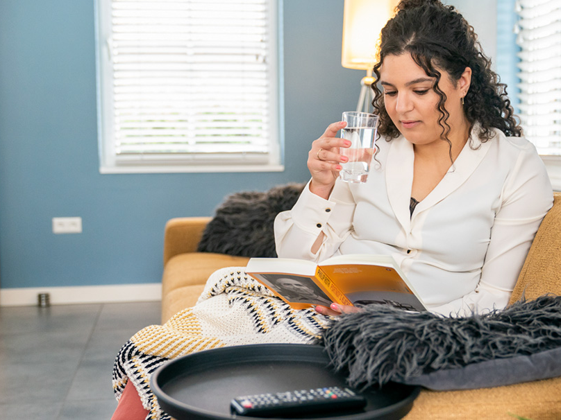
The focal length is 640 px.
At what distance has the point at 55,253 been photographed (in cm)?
386

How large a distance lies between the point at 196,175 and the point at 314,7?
1239 millimetres

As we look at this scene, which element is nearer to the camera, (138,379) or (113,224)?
(138,379)

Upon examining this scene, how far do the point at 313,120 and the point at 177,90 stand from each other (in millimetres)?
843

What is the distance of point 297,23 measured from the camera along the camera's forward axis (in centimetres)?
386

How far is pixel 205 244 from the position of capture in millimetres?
3134

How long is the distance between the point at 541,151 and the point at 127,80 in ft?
8.01

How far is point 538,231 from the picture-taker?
4.89 feet

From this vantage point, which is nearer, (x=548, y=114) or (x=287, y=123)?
(x=548, y=114)

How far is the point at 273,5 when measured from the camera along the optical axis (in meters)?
3.92

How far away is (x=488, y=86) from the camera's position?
5.33 feet

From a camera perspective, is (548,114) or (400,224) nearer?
(400,224)

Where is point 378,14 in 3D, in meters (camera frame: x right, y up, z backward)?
(0.45, 0.90, -2.92)

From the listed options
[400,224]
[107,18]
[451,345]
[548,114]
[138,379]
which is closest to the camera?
[451,345]

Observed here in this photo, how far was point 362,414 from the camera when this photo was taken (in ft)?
2.50

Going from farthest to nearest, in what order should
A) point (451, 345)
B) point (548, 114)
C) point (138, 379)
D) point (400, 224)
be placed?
point (548, 114), point (400, 224), point (138, 379), point (451, 345)

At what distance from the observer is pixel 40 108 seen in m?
3.75

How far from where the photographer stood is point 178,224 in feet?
10.6

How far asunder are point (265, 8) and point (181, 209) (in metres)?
1.33

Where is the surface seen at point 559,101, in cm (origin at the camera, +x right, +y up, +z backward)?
(108, 42, -242)

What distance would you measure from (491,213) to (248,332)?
65cm

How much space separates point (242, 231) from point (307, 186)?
146cm

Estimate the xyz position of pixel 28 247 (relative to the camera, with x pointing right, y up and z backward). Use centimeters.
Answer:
(-148, -22, -385)
